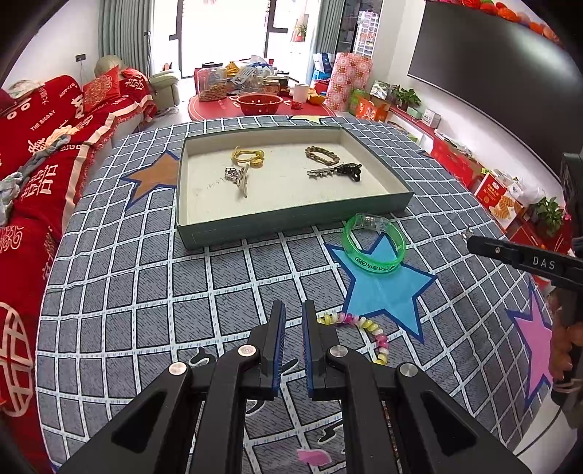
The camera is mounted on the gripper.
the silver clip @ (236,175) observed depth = 282 mm
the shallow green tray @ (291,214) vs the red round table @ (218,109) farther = the red round table
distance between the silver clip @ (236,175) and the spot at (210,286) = 161 mm
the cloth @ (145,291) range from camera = 176 mm
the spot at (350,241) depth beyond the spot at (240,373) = 162 mm
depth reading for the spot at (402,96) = 1805 mm
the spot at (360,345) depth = 172 mm
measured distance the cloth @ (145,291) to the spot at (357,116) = 2664 mm
